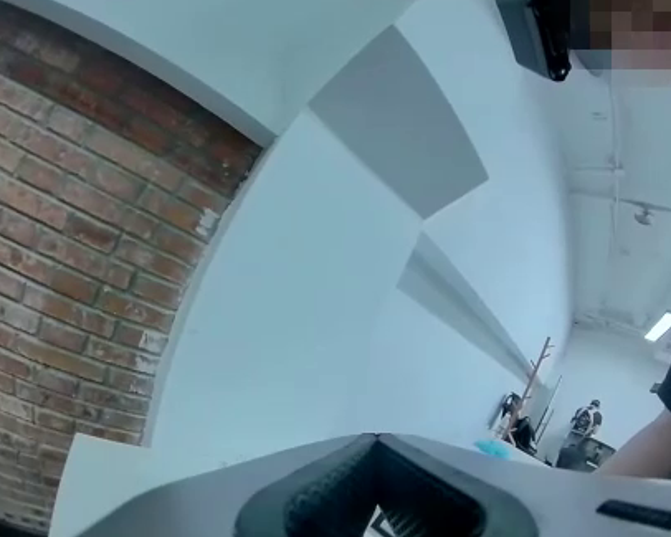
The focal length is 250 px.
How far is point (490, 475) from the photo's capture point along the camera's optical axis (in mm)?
53

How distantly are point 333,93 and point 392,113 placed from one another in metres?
0.117

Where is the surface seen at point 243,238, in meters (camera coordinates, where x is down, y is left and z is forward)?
(-0.053, 0.158, 0.431)

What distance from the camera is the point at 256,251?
44.5cm

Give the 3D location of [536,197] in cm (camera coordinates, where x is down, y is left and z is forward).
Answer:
(-48.1, -117.9, 122.5)

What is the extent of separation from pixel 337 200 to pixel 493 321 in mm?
1191

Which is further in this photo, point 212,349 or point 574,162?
point 574,162

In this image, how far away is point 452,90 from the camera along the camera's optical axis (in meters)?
0.657

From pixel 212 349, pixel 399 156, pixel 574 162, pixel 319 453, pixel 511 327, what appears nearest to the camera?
pixel 319 453

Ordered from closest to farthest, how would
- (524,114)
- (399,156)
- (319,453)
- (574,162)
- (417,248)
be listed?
(319,453)
(399,156)
(417,248)
(524,114)
(574,162)

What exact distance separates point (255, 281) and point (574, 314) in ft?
17.030

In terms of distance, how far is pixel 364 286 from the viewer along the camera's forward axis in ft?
1.892

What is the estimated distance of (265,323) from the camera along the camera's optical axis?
1.526 feet

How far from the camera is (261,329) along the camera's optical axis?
18.22 inches

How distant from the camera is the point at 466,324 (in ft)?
4.115

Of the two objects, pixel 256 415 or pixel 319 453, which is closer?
pixel 319 453

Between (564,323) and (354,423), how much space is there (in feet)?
11.840

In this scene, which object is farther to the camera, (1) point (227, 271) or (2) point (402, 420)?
(2) point (402, 420)

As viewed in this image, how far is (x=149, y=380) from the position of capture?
51.0 cm

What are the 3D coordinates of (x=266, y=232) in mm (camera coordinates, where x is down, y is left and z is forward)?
(-66, 122, 450)

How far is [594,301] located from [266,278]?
4589mm

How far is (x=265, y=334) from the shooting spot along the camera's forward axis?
46.6cm

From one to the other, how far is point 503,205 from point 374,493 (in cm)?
121.5
